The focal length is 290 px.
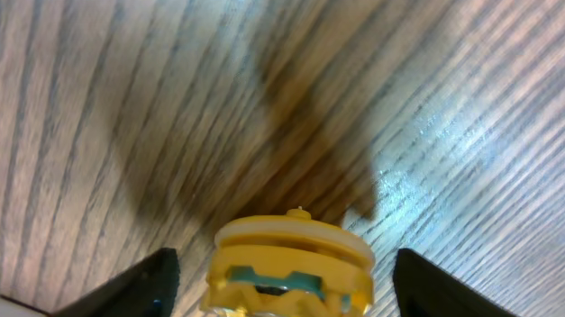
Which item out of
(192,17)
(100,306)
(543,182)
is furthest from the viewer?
(543,182)

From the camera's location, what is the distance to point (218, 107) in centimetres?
9.3

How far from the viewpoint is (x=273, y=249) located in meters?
0.072

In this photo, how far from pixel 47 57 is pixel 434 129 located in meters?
0.123

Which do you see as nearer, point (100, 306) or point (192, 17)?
point (100, 306)

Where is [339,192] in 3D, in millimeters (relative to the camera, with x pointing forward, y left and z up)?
(105, -20, -12)

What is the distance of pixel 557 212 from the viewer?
108mm

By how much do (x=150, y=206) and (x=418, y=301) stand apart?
93 millimetres

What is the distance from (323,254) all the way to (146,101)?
0.232ft

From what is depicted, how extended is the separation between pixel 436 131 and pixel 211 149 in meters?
0.075

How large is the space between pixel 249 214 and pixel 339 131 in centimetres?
4.5

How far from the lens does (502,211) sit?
10.8 cm

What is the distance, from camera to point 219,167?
0.102 metres

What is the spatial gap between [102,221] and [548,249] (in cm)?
17.4

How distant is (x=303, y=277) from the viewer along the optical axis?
0.226ft

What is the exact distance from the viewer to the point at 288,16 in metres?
0.083

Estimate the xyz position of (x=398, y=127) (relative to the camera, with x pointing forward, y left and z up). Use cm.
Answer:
(9.5, -3.8, 1.0)

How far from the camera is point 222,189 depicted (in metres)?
0.105

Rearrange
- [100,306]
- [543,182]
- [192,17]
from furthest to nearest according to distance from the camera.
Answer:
1. [543,182]
2. [192,17]
3. [100,306]

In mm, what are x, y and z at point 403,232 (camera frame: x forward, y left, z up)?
(112, -46, -29)

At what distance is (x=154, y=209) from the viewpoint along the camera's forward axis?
108mm

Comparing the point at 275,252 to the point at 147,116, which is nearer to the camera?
the point at 275,252

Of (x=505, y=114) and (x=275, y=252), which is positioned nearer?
(x=275, y=252)
